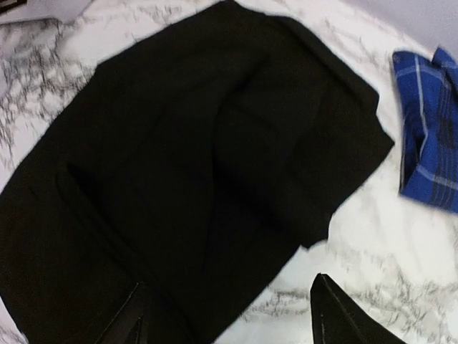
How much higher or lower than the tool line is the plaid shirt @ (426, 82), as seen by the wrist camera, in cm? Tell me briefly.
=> Move 8.8 cm up.
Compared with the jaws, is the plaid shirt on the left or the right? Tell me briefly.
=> Right.
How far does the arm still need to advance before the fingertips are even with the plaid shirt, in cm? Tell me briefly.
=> About 15.4 cm.
